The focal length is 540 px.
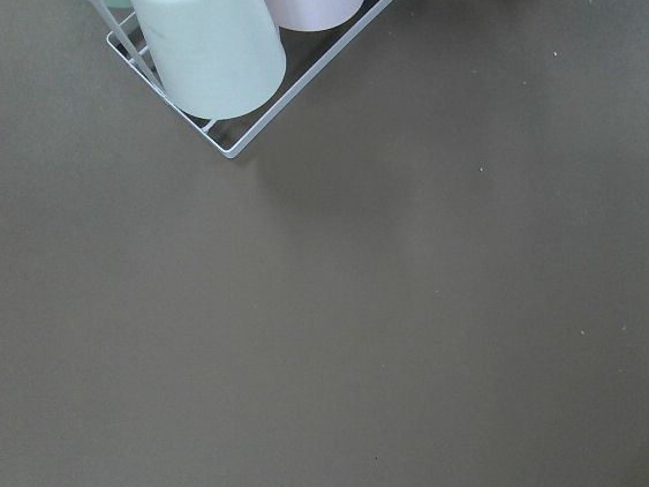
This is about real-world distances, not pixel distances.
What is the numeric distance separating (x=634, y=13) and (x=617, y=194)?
5.80 inches

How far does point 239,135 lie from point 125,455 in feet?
0.787

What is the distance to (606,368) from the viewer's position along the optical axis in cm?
36.8

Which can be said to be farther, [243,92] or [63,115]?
[63,115]

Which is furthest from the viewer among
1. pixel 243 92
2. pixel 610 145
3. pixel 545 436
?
pixel 610 145

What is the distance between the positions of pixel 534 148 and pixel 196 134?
0.827 ft

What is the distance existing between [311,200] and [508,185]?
146mm

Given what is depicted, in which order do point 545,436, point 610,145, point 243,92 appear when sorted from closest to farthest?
point 243,92, point 545,436, point 610,145

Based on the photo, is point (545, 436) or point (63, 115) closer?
point (545, 436)

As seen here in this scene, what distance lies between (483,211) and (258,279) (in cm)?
17.1

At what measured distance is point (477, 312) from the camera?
1.239ft

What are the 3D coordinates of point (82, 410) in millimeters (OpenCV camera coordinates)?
(-168, 116, 375)

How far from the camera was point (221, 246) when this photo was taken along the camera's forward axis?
391 mm

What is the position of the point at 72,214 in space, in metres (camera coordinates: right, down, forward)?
(-0.184, -0.021, 0.398)

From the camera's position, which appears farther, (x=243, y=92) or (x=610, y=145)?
(x=610, y=145)

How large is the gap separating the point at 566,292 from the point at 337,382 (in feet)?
0.577

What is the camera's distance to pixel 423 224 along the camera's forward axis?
389mm

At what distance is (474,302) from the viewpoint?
14.91 inches

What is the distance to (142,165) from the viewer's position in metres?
0.403

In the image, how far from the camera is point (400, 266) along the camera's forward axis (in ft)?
1.263

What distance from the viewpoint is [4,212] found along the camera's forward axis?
0.400 m

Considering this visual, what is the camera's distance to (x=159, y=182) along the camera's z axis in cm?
40.0

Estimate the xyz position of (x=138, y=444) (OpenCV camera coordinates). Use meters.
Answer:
(-0.128, 0.138, 0.369)
